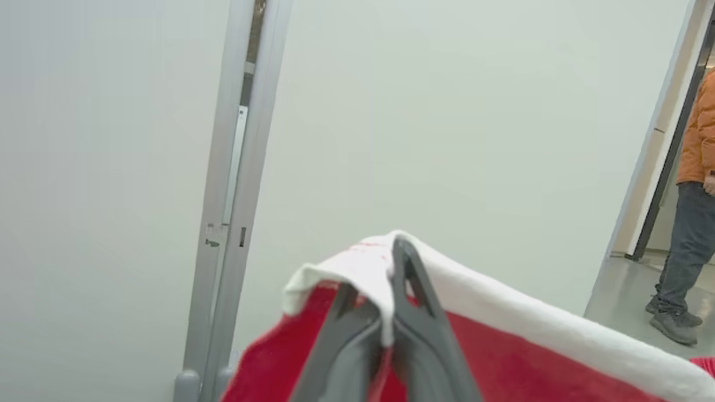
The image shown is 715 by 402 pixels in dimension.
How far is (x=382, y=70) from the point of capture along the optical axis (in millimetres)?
750

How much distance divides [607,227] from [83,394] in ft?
3.961

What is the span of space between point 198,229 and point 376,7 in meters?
0.459

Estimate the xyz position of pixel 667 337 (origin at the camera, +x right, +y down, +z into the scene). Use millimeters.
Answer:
(1754, 767, 2286)

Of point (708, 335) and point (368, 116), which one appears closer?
point (368, 116)

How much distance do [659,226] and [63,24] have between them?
15.100ft

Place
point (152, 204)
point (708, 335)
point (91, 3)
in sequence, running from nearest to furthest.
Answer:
point (91, 3), point (152, 204), point (708, 335)

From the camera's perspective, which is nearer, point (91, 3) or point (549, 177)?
point (91, 3)

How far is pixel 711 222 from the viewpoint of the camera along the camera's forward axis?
2.335 metres

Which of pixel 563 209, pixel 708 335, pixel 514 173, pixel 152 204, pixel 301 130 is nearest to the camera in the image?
pixel 152 204

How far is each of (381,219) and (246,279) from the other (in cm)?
26.8

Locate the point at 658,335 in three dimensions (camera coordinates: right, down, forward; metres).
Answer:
(1.705, 0.759, 2.300)

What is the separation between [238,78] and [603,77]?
0.819 meters

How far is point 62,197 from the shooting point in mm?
592

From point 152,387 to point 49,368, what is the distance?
15.2 centimetres

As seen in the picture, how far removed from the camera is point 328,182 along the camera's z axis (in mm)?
753

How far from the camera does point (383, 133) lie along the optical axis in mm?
778

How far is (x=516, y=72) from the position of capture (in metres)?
0.874

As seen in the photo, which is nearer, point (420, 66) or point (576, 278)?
point (420, 66)

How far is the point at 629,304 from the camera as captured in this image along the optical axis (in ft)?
9.032

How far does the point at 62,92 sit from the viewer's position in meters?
0.568

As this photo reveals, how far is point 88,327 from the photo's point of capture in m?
0.640

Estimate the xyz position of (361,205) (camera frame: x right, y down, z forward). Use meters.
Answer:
(0.007, 0.009, 0.790)
